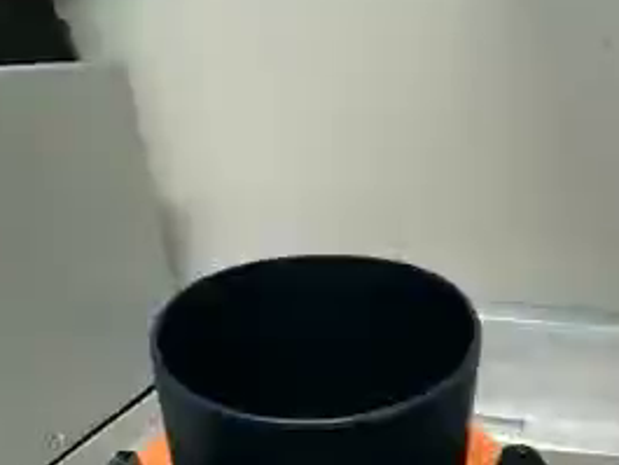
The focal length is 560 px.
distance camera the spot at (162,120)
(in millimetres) Approximately 600 millimetres.
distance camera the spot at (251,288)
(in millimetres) Approximately 141 millimetres.
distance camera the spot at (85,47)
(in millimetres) Approximately 615 millimetres.
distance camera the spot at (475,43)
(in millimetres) Approximately 460 millimetres.
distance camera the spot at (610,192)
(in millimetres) Approximately 441 millimetres.
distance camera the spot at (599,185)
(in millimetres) Approximately 444 millimetres.
